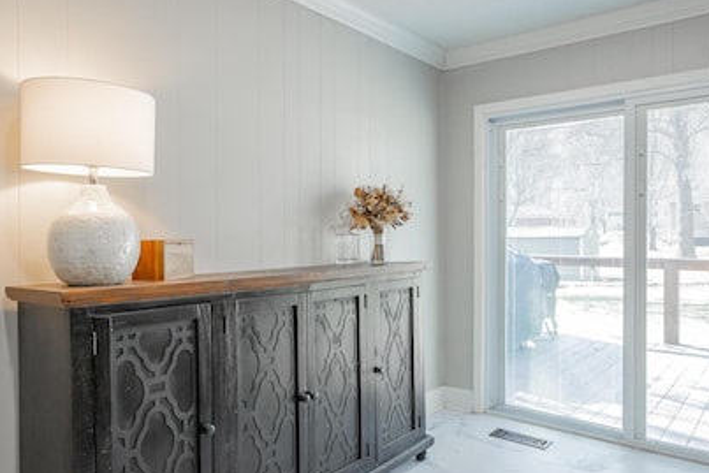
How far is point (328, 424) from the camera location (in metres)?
2.41

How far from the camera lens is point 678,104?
300cm

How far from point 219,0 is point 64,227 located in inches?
52.7

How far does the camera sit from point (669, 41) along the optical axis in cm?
298

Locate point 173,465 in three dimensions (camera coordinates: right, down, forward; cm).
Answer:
(-61, 77, 182)

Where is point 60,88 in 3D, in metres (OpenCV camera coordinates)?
(-0.87, -0.44, 1.67)

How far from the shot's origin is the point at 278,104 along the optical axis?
109 inches

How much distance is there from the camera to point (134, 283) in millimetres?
1835

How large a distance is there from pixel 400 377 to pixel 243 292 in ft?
3.93

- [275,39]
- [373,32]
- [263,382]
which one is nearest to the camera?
[263,382]

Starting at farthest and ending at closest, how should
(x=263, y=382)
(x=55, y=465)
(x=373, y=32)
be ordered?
(x=373, y=32)
(x=263, y=382)
(x=55, y=465)

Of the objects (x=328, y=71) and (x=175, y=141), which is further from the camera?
(x=328, y=71)

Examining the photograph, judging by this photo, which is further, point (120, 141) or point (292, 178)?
point (292, 178)

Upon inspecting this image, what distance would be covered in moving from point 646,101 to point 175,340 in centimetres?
283

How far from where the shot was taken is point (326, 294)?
2.42 metres

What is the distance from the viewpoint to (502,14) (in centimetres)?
319

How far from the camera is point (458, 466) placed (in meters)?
2.89

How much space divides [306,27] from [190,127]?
976 mm

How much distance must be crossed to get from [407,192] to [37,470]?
8.34ft

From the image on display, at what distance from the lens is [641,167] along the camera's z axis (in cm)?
312

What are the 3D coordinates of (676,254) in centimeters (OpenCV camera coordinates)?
(184, 10, 300)

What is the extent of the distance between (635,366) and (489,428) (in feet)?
3.20

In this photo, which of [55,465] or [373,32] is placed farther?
[373,32]
